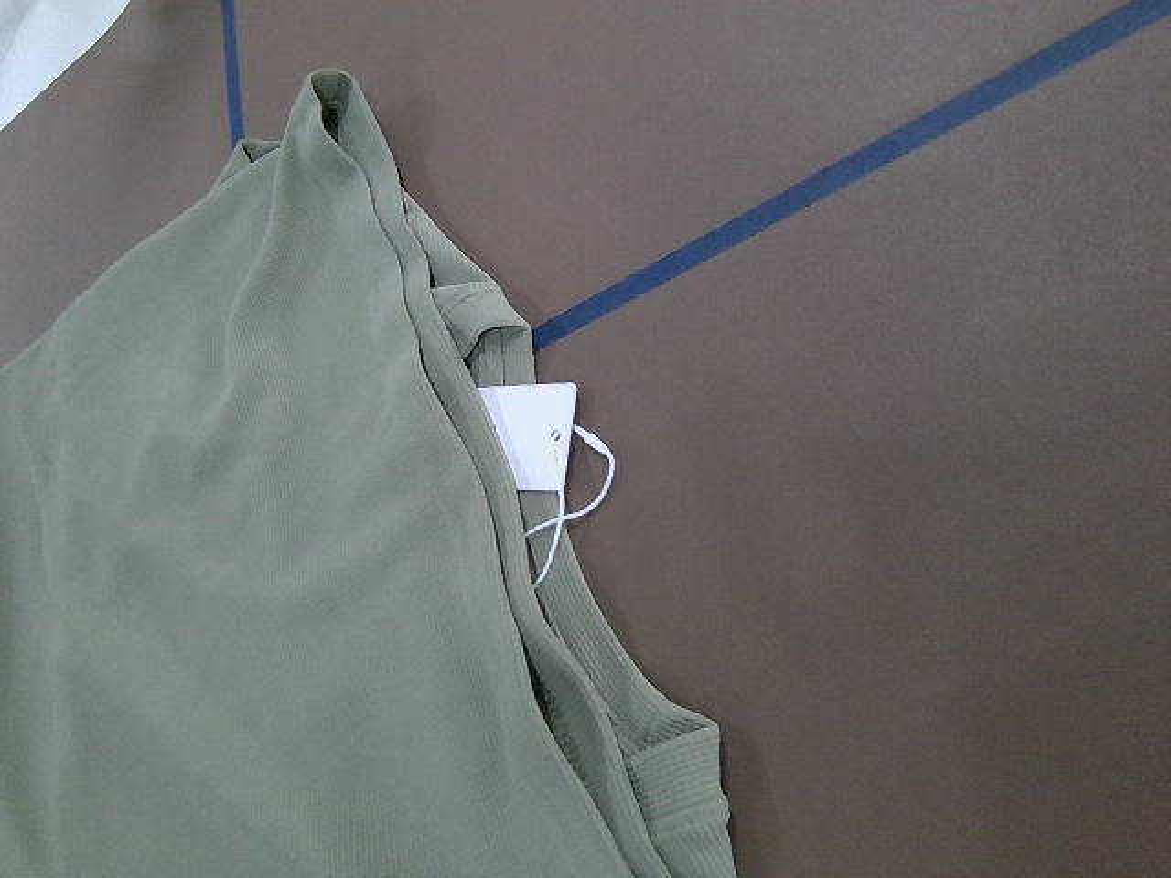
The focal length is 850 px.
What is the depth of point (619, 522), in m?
0.285
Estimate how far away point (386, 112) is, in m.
0.408
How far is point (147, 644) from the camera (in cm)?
37.8
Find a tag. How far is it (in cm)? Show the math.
Pixel: (531, 416)
Endpoints: (528, 384), (533, 488)
Size in pixels = sqrt((533 - 528)^2 + (488 - 384)^2) = 104 px
Actual size: about 4.0 cm
Depth = focal length * actual size / size in pixels = 850 * 4.0 / 104 = 32.7 cm
